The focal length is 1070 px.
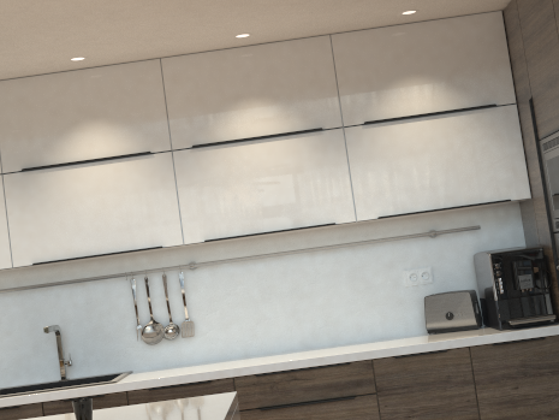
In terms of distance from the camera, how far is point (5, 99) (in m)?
5.32

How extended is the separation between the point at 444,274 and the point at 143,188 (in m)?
1.61

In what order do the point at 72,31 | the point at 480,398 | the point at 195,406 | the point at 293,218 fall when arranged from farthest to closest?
the point at 293,218 > the point at 480,398 > the point at 72,31 > the point at 195,406

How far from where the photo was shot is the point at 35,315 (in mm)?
5574

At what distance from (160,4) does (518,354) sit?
2272 mm

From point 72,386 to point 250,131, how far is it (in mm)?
1499

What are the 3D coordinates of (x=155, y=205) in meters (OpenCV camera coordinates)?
(-0.62, -0.02, 5.28)

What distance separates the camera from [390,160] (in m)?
5.28

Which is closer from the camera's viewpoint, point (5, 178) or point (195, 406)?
point (195, 406)

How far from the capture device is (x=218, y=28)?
15.9 feet

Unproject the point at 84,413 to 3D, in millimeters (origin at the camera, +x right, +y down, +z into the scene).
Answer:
(-615, 640, 3367)

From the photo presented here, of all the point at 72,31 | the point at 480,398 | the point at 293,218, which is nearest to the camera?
the point at 72,31

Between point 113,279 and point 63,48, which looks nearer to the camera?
point 63,48

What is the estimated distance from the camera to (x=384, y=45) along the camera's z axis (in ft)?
17.4

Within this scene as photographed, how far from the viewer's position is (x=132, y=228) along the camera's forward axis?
5.27m

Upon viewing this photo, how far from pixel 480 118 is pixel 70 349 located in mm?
2409

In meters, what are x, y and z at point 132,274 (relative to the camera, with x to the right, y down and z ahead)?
(-0.76, 0.34, 5.53)

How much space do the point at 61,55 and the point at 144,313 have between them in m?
1.43

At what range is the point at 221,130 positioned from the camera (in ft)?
17.4

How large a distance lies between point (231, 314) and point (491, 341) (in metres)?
1.37

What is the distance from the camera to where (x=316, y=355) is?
5041 millimetres

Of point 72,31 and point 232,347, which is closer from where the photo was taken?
point 72,31

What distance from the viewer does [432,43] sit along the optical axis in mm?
5301
